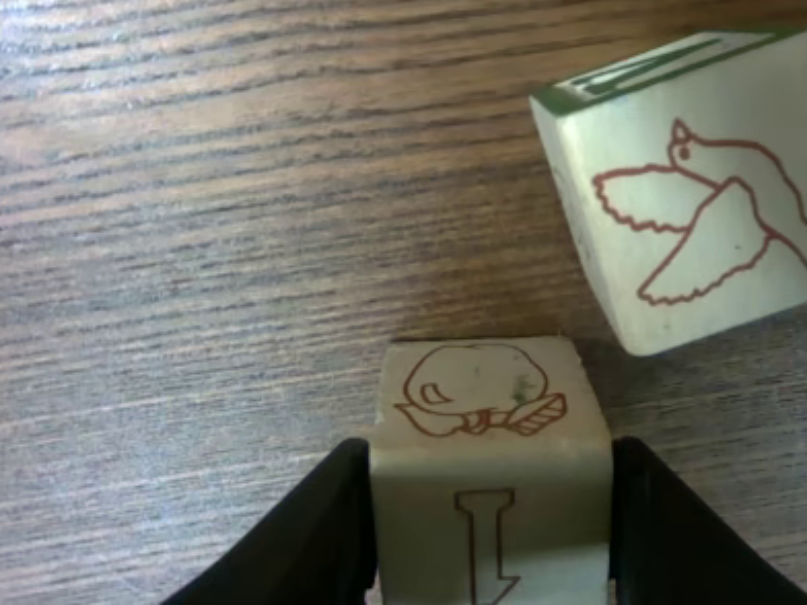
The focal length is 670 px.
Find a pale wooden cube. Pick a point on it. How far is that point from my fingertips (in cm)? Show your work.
Where the fingertips would meet: pixel (492, 472), depth ≈ 9.5 cm
Pale wooden cube: pixel (488, 437), depth ≈ 8.5 cm
Forward = object depth − fingertip depth = 8.5 − 9.5 = -1.0 cm
Right of the fingertips ≈ 0.0 cm
Down from the fingertips ≈ -0.8 cm
Total distance = √(forward² + right² + down²) = √((-1.0)² + 0.0² + (-0.8)²) = 1.3 cm
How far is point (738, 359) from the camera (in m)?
0.11
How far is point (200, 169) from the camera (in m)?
0.10
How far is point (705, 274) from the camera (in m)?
0.08
